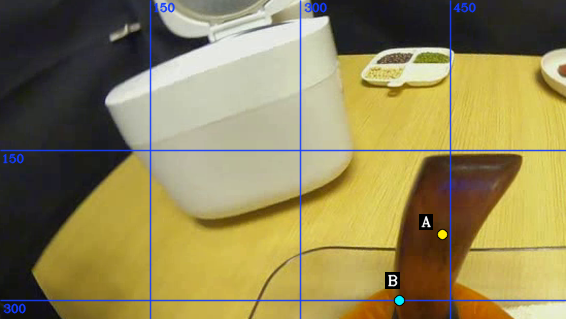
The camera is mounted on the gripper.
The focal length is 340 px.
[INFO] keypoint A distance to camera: 8 centimetres
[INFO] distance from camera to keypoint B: 10 centimetres
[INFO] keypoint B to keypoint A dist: 3 centimetres
